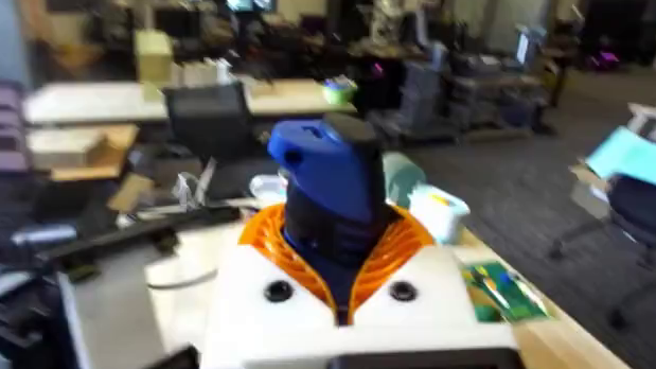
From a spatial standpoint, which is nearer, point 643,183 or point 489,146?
point 643,183

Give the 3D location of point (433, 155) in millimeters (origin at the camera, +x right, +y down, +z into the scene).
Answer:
(1040, -287, 3787)

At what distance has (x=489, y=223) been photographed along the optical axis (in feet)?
8.79

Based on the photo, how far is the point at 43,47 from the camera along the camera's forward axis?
9.126 ft

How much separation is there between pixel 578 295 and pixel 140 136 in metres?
2.37

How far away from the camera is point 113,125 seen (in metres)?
1.85

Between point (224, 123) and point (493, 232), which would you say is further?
point (493, 232)

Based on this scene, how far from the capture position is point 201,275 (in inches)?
28.08

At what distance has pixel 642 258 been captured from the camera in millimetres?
2367

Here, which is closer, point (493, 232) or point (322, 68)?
point (493, 232)

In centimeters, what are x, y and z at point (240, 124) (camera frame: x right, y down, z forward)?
(-44.8, -30.6, 198.6)

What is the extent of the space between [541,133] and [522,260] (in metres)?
2.92

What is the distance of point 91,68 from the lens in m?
3.39

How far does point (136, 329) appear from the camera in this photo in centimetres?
31.0

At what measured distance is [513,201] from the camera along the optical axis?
2988 millimetres

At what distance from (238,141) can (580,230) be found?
2.23m

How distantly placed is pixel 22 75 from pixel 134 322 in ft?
10.16

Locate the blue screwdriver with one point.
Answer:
(325,175)
